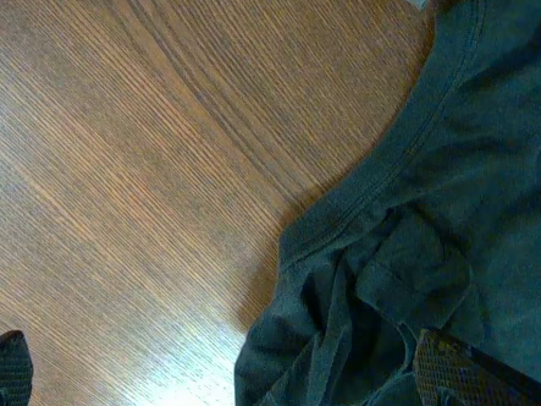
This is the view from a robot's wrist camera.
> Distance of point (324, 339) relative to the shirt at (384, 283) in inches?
2.1 in
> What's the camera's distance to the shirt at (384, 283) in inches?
10.1 in
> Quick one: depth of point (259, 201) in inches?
9.8 in
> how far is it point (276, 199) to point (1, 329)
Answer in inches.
8.0 in
